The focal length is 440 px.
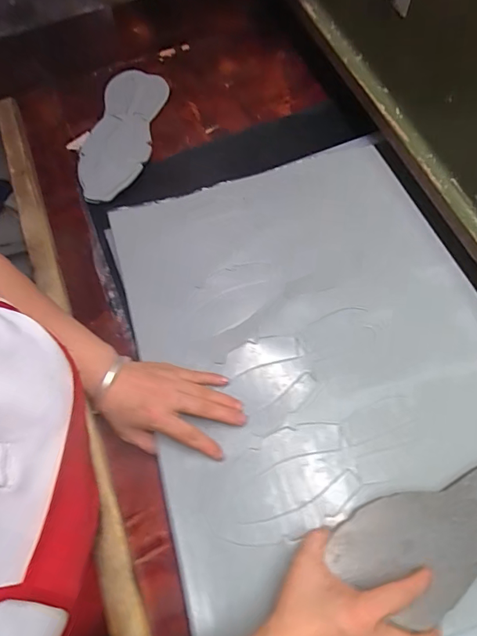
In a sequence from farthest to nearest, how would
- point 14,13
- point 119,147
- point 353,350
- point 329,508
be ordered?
point 14,13 → point 119,147 → point 353,350 → point 329,508

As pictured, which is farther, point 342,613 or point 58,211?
point 58,211

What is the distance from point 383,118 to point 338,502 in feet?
1.594

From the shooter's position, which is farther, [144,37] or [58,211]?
[144,37]

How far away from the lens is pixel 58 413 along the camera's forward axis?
12.04 inches

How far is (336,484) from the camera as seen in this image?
0.446 m

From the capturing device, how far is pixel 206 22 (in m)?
0.793

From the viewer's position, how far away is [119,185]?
2.072ft

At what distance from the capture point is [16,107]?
2.295ft

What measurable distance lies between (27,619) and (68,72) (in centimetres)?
80.7

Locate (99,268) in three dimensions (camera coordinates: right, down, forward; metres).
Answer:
(-0.190, -0.068, 0.597)

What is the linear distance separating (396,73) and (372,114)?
57 mm

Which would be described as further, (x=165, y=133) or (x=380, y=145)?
(x=165, y=133)

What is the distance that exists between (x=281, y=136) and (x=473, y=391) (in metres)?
0.438

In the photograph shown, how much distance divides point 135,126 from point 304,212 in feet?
1.033

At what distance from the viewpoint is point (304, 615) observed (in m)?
0.346

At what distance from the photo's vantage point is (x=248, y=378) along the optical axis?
495 millimetres

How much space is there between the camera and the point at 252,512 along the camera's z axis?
0.440 meters

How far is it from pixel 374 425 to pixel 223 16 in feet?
2.458

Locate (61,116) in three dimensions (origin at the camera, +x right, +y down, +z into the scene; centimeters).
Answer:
(-28.8, -32.6, 71.0)

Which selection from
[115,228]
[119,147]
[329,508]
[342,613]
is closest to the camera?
[342,613]

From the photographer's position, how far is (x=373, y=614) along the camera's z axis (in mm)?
340

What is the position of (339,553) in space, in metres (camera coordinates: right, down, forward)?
(0.092, 0.215, 0.400)
